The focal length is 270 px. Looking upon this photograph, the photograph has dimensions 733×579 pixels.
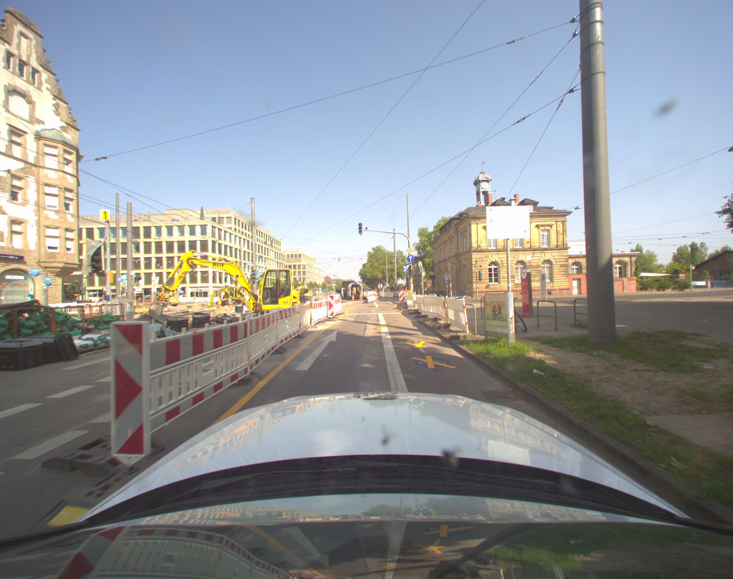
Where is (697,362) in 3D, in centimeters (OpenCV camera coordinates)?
(532, 119, 448)

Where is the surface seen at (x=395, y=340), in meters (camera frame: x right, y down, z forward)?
(0.70, 1.52, 7.97)

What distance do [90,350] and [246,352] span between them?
567cm

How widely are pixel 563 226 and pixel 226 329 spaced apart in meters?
40.9

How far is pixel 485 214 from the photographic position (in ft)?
20.7

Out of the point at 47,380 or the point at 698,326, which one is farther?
the point at 698,326

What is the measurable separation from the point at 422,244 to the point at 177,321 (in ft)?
242

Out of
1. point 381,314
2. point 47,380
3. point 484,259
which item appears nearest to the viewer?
point 47,380

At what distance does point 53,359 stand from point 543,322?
13446mm

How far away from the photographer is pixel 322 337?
871cm

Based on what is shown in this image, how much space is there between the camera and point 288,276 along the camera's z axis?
1304 centimetres

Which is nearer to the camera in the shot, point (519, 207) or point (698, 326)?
point (519, 207)

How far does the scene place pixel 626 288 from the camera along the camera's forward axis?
34.4m

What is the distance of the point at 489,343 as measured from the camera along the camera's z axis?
617cm

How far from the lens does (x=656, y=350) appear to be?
517cm

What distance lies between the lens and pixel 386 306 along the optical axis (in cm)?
2356

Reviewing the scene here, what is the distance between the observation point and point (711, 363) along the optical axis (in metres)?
4.37

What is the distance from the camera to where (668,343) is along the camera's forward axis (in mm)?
5506

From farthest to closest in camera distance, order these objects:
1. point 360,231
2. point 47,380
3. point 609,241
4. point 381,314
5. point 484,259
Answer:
point 484,259 > point 360,231 > point 381,314 > point 609,241 > point 47,380

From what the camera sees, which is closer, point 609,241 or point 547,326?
point 609,241

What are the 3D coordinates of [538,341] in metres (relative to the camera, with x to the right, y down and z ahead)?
(4.00, 1.26, 6.58)

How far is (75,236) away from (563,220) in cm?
5220

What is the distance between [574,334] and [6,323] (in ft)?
44.9
